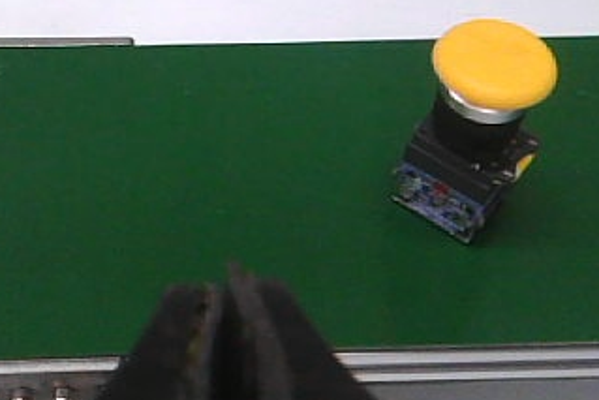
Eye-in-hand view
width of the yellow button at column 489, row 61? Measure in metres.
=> 0.037 metres
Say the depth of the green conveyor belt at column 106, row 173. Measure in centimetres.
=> 35.4 centimetres
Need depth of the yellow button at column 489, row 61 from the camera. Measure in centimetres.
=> 28.9 centimetres
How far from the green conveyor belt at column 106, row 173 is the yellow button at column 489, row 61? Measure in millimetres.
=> 149 millimetres
